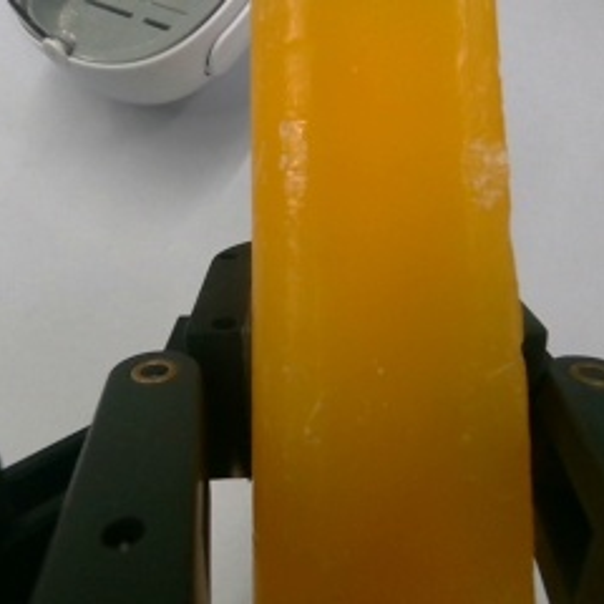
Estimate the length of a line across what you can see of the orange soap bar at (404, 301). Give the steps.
Actual span ≈ 3.5 cm
Endpoints: (253, 304), (517, 299)
Apparent span = √((517 − 253)² + (304 − 299)²) = 264 px
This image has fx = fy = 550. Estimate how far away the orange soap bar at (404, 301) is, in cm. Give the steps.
Depth = focal length × actual span / apparent span = 550 × 3.5 / 264 = 7.3 cm
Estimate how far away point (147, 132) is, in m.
0.23
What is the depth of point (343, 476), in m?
0.07
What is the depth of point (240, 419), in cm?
8.4
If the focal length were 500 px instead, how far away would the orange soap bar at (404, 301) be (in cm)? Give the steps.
Depth = focal length × actual span / apparent span = 500 × 3.5 / 264 = 6.6 cm
